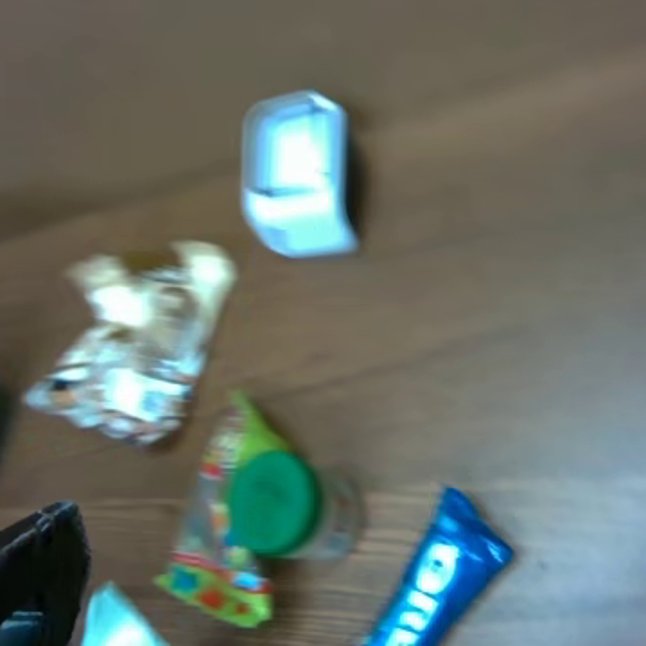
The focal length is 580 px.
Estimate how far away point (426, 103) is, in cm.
58.6
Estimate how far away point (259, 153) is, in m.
0.541
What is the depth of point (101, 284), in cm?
60.5
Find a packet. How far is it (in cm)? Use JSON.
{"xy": [117, 384], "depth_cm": 54.2}
